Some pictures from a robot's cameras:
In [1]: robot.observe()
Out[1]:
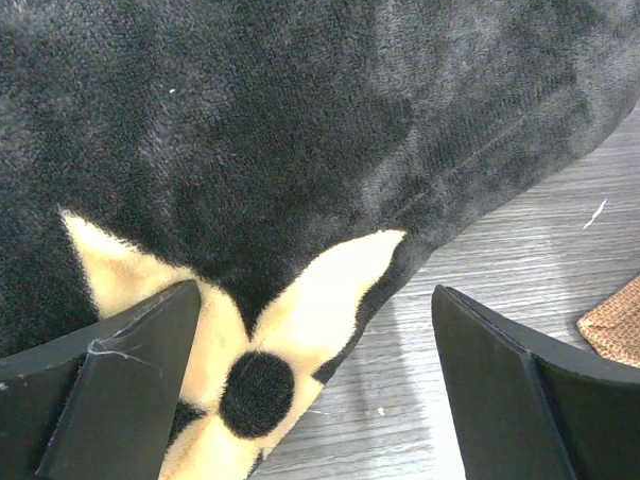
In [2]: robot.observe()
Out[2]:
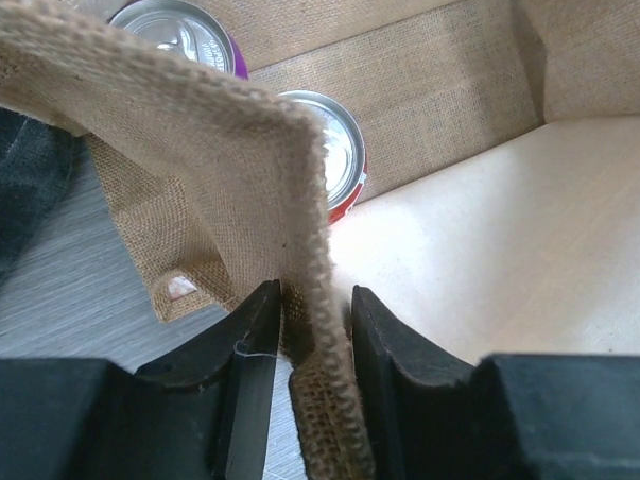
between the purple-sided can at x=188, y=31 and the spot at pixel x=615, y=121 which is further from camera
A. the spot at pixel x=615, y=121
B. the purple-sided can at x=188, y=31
A. the spot at pixel x=615, y=121
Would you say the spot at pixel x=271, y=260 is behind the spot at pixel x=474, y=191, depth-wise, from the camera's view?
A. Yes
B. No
B. No
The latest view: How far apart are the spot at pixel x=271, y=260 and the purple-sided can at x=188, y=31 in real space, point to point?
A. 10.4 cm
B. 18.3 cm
A. 10.4 cm
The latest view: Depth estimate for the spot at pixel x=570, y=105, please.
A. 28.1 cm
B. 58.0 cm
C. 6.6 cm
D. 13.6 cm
A. 28.1 cm
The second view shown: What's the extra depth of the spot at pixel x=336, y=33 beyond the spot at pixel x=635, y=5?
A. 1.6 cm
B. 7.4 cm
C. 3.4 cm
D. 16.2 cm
B. 7.4 cm
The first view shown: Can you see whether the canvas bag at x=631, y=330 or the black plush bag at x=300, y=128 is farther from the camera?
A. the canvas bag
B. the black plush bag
A. the canvas bag
